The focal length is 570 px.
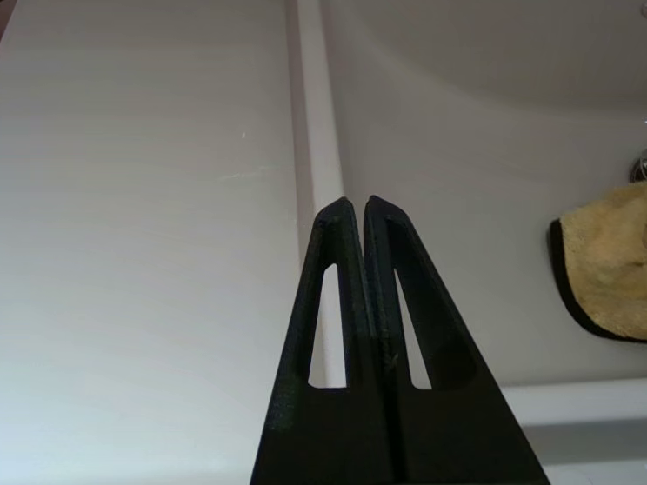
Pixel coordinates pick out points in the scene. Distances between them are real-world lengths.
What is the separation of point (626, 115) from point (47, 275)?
475 millimetres

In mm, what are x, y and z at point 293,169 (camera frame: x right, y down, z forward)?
(-20, -47, 360)

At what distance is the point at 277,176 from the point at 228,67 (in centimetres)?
11.7

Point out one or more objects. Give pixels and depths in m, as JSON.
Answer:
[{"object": "worktop", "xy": [99, 182], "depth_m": 0.338}]

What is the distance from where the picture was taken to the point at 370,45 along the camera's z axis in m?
0.446

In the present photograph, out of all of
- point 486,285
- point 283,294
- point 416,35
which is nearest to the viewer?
point 283,294

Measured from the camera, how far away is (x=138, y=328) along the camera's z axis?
0.924 feet

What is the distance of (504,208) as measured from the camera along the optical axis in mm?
430

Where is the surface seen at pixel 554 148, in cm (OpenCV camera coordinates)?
(19.1, -7.9, 47.3)

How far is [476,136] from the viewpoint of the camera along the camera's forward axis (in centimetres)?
46.7

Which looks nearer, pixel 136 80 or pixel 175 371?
pixel 175 371

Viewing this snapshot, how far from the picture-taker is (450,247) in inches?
15.64

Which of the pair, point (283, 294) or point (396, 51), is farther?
point (396, 51)

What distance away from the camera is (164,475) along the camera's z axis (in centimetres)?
23.9

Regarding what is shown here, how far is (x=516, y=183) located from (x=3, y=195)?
36.1cm

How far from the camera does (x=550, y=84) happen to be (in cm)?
48.3

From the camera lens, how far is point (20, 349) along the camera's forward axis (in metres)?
0.269

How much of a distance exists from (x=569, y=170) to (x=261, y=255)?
282mm
